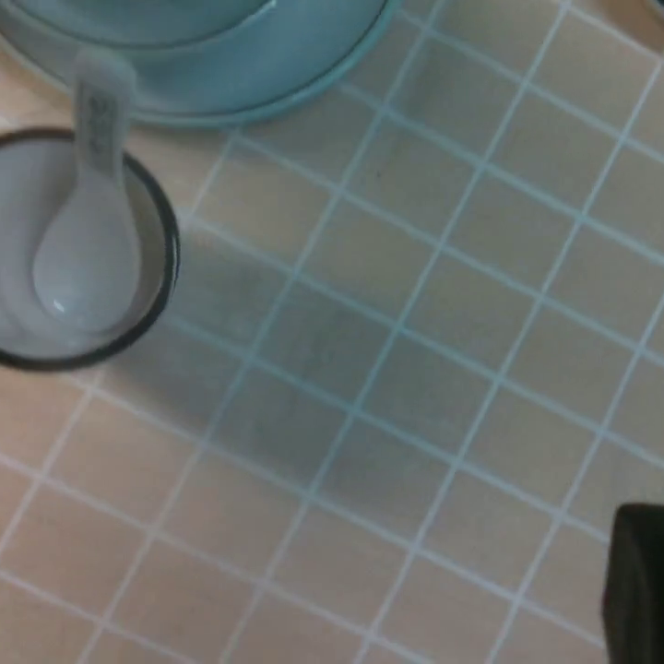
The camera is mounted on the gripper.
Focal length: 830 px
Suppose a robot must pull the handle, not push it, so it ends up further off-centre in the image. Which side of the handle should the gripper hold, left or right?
Left.
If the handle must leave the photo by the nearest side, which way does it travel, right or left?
Left.
